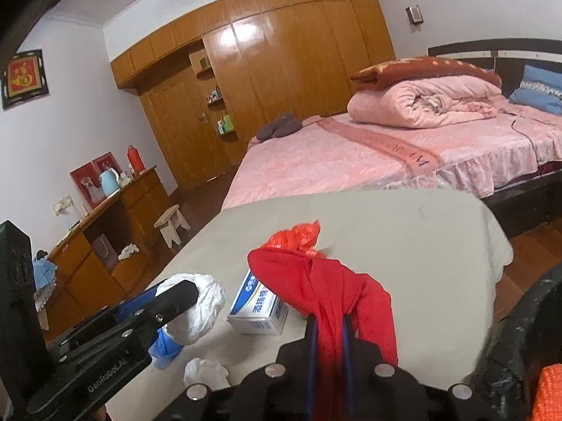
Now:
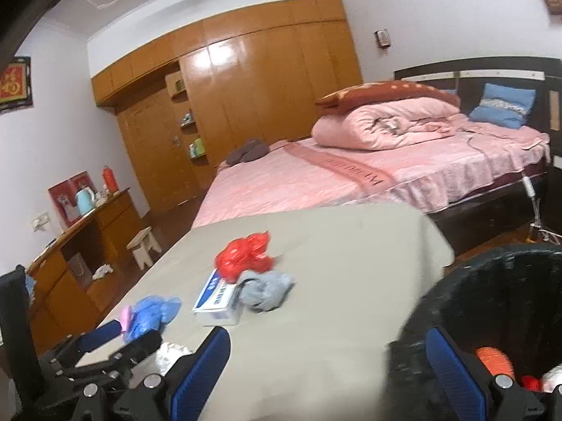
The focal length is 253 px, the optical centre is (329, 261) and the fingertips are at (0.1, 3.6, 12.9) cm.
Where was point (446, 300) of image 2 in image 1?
[530, 323]
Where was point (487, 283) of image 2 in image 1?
out of view
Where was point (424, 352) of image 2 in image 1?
[514, 391]
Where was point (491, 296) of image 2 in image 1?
out of view
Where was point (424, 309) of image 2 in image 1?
[509, 334]
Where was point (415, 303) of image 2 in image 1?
[490, 318]
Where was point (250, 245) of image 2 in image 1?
[297, 239]
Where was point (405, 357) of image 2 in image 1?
[493, 396]
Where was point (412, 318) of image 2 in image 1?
[497, 343]
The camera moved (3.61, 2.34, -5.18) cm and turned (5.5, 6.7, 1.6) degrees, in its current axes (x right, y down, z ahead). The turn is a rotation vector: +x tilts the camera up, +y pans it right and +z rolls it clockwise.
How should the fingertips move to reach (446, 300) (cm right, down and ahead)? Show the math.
Same point in image 1: (530, 323)
Lens distortion: too large to triangulate
Depth: about 21.4 cm
Right of the camera: about 10.9 cm
Down from the camera: about 3.7 cm
Offset = (right, down, depth) - fingertips = (10.9, 3.7, 21.4) - (0.1, 3.6, 12.9) = (10.8, 0.1, 8.5) cm
Is that point where the fingertips would close? no
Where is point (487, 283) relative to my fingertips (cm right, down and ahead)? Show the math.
Same point in image 1: out of view, so can't triangulate
Depth: about 23.7 cm
Right of the camera: about 17.4 cm
Down from the camera: about 2.4 cm
Offset = (right, down, depth) - fingertips = (17.4, 2.4, 23.7) - (0.1, 3.6, 12.9) = (17.3, -1.2, 10.8) cm
Is that point where the fingertips would close? no
